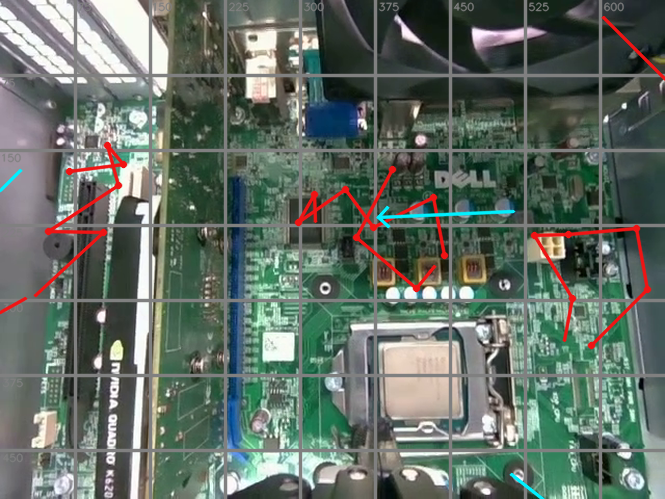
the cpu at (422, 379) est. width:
3.1 centimetres.
